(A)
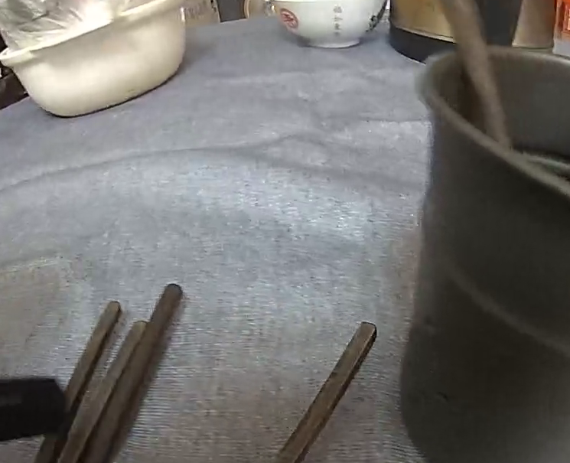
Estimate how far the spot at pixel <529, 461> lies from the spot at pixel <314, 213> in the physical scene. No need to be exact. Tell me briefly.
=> Around 149 mm, point to point.
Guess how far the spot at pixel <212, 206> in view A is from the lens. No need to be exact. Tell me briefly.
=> Roughly 237 mm from the viewpoint.
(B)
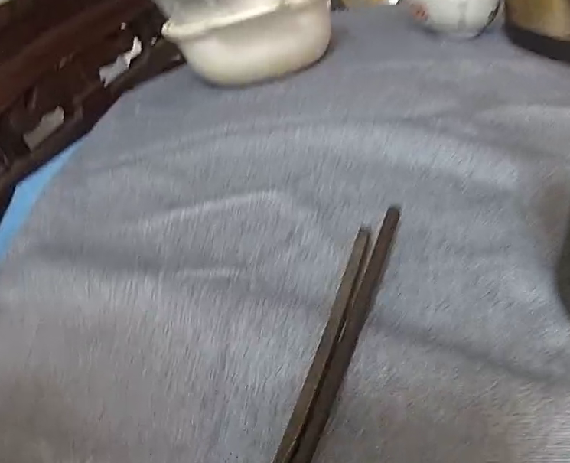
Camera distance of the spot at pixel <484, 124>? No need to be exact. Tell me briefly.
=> About 317 mm.
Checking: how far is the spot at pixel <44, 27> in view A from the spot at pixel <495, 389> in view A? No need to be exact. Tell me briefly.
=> Around 397 mm.
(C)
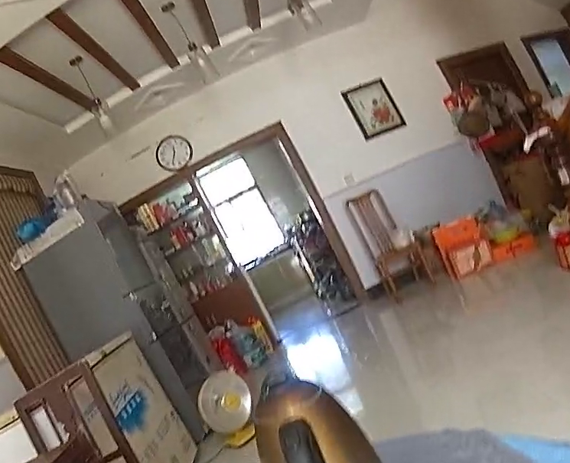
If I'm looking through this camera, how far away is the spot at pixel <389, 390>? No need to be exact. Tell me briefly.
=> Estimated at 2425 mm.
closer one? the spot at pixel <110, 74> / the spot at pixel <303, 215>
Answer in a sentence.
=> The spot at pixel <110, 74> is in front.
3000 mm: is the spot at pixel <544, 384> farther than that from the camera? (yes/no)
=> no
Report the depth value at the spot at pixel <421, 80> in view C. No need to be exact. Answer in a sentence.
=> Its depth is about 4740 mm.
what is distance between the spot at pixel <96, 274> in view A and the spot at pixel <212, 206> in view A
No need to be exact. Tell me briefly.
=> ~66 mm
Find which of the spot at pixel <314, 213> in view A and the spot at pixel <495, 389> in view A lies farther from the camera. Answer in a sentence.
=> The spot at pixel <314, 213> in view A is further.
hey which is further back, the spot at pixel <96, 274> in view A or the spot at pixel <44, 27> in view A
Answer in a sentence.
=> The spot at pixel <44, 27> in view A is farther.
